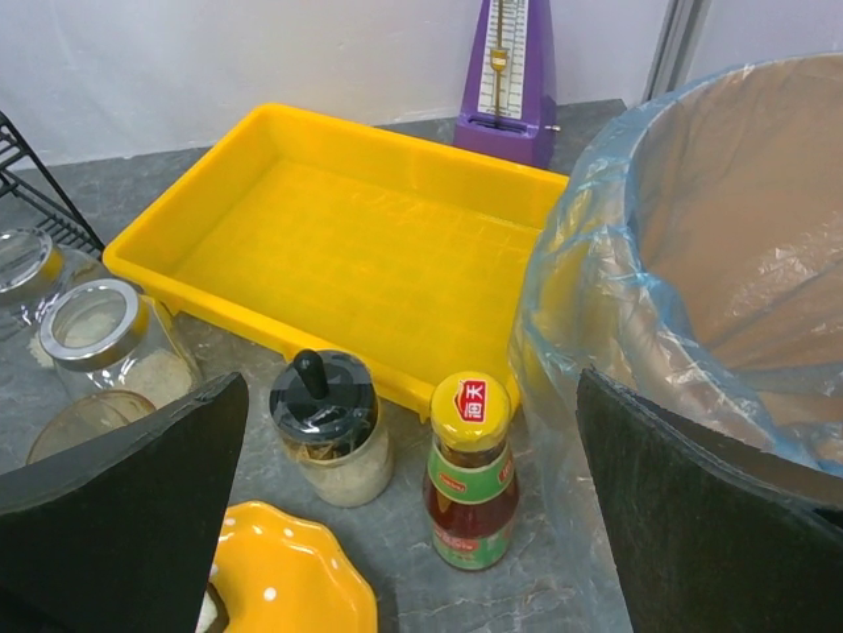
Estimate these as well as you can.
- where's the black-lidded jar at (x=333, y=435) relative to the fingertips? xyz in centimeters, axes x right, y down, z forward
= (-4.4, 4.9, 16.7)
